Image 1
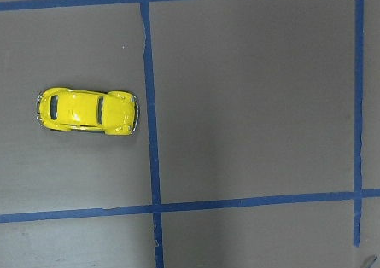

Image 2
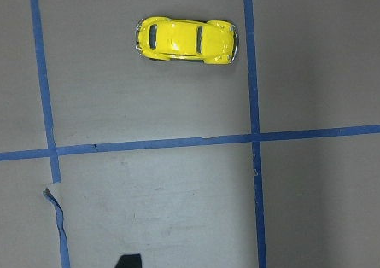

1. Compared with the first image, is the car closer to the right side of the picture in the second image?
yes
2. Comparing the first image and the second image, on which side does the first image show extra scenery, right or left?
right
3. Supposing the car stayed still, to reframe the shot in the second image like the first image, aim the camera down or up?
up
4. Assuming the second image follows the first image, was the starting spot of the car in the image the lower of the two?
yes
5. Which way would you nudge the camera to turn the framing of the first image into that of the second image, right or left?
left
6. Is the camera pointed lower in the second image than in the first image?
yes
